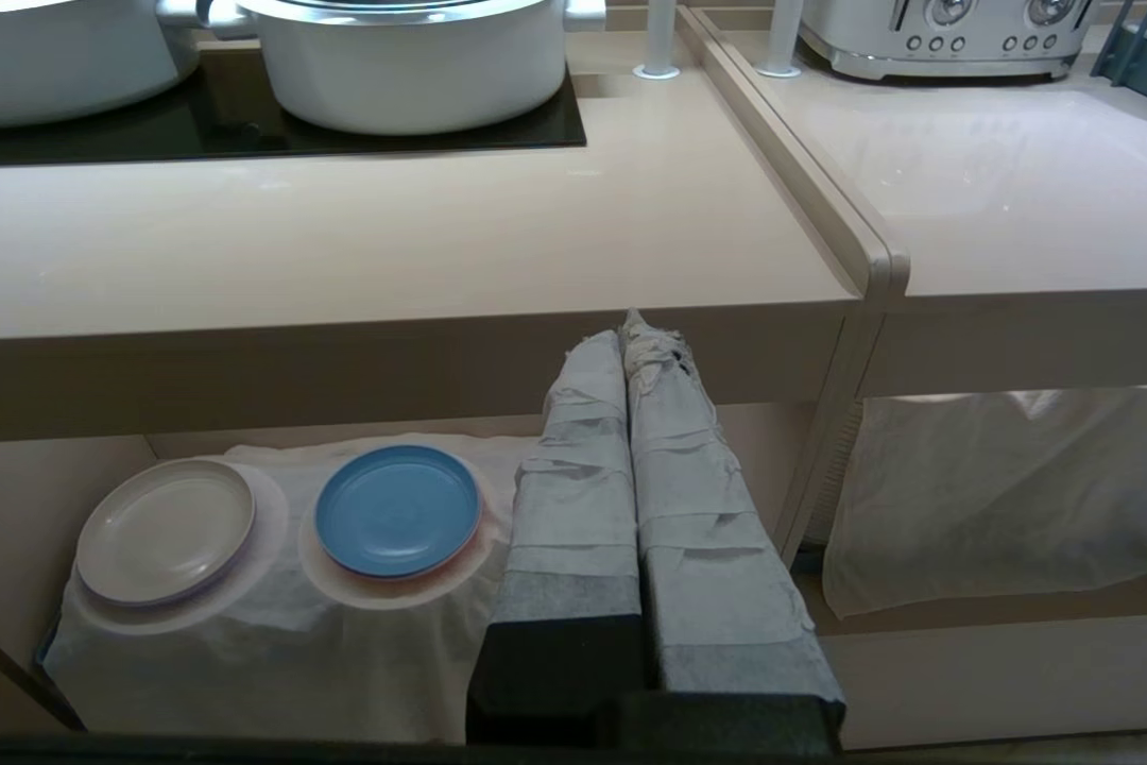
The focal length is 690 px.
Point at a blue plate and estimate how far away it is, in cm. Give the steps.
Location: (396, 516)
Edge pixels: (316, 519), (479, 504)
Apparent size = √((479 − 316)² + (519 − 504)²) = 164 px
True size ≈ 19.5 cm
Distance from the camera = focal length × true size ÷ apparent size = 690 × 19.5 ÷ 164 = 82.0 cm
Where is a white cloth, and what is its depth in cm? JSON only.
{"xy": [1038, 490], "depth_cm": 80.7}
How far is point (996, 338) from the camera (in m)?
0.51
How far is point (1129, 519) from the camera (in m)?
0.84
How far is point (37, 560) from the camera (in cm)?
77.8
